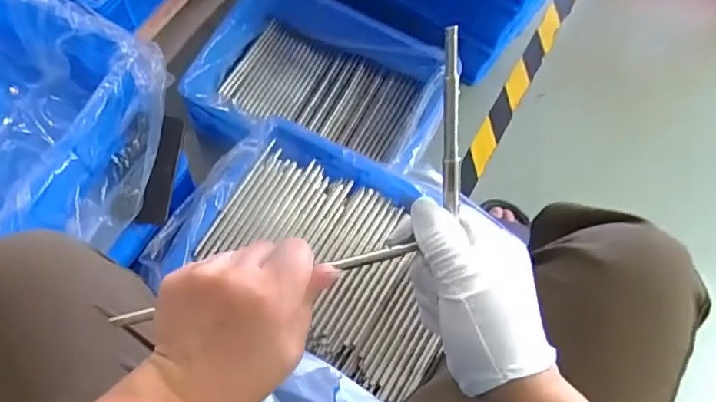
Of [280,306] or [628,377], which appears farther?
[628,377]

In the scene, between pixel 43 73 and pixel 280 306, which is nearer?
pixel 280 306

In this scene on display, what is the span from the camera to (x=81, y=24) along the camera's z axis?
63.1 centimetres

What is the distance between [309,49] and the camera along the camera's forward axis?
3.494 ft

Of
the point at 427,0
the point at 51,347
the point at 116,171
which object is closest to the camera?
the point at 51,347

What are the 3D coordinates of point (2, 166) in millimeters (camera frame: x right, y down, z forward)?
(-493, -50, 651)

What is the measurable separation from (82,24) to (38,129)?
0.174 meters

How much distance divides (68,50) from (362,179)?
448 mm

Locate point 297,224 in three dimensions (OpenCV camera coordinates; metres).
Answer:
(-0.089, 0.034, 0.723)

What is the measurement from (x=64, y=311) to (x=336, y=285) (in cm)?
37.1

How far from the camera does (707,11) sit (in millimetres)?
1330

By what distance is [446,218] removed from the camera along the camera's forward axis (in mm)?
309

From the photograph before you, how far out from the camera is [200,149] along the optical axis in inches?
39.10

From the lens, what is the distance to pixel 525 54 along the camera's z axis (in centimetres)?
119.1

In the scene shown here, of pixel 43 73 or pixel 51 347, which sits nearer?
pixel 51 347

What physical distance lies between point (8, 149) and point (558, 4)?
116.1cm

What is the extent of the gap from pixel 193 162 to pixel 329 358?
1.699 ft

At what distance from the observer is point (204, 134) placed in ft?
3.242

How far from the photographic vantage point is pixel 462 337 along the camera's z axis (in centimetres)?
29.4

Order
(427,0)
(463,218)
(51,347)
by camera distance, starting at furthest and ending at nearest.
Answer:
(427,0)
(51,347)
(463,218)

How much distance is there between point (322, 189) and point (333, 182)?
20 millimetres

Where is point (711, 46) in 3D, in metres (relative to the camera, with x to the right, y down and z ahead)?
(0.781, -0.339, 1.344)

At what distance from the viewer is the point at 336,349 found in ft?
2.189
